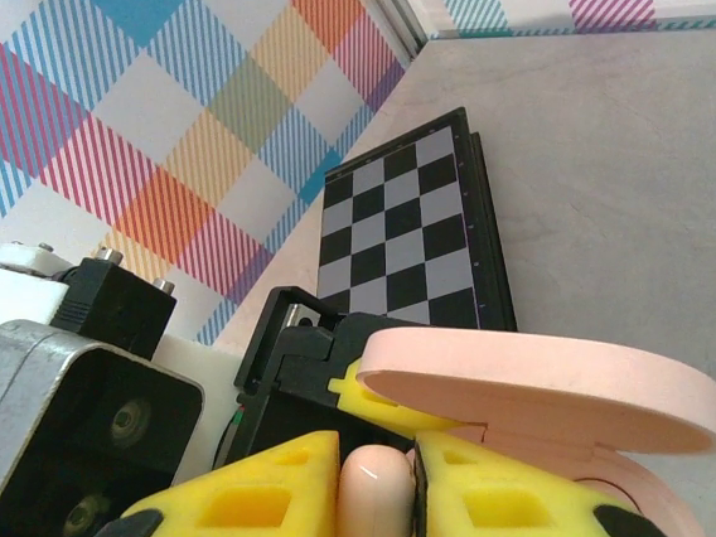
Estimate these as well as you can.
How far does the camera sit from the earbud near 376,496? Approx. 0.077 metres.
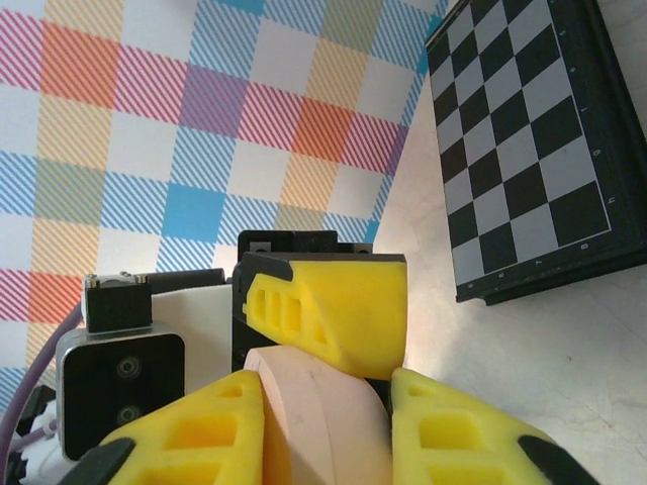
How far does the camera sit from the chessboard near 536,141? Approx. 0.343 metres.
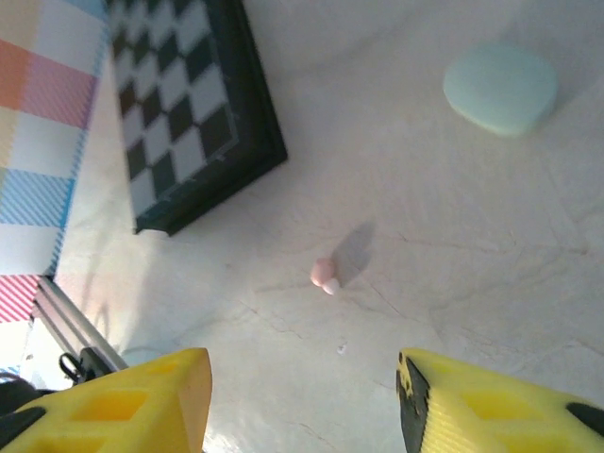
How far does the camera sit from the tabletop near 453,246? Approx. 0.230 metres.
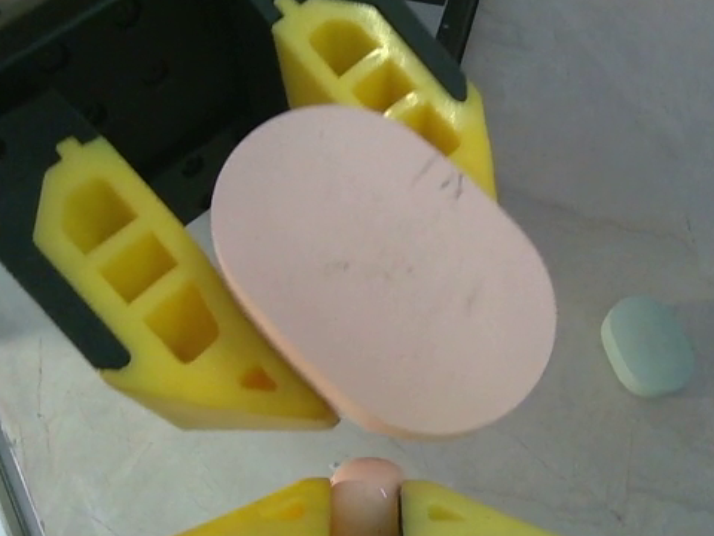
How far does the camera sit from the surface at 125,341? Approx. 0.092 metres.
